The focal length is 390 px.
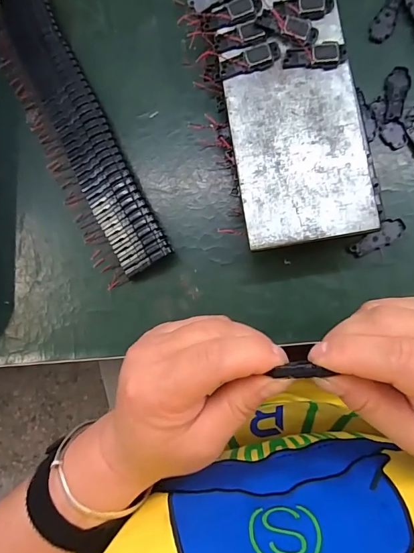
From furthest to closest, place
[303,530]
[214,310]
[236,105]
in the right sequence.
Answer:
[214,310]
[236,105]
[303,530]

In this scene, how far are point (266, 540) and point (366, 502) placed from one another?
6.0 centimetres

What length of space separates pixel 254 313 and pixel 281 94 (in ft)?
0.48

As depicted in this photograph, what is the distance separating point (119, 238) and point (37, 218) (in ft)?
0.23

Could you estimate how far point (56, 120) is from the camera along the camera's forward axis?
0.30 metres

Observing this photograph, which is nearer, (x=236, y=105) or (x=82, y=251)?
(x=236, y=105)

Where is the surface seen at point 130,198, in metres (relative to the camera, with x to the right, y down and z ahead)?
(-0.055, -0.056, 0.280)

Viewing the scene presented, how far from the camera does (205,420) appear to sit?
0.615 ft

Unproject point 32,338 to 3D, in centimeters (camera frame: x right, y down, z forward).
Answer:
(-13.0, 4.6, 28.8)

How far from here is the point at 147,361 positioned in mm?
184

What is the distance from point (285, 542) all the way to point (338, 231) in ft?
0.57

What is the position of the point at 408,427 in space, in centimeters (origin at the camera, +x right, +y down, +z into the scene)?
(9.4, 7.0, 17.9)

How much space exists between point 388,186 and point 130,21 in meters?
0.23

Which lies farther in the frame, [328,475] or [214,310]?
[214,310]

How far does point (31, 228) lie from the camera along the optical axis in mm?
299

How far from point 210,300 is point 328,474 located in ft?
0.43

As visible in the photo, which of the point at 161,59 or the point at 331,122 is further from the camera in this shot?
the point at 161,59

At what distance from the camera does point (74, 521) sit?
0.739ft

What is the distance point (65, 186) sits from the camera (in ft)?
0.97

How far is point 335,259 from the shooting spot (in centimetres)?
27.2

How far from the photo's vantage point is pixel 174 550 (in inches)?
7.84

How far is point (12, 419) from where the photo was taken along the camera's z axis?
1.12 metres

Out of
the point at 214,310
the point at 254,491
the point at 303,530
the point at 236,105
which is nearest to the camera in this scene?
the point at 303,530
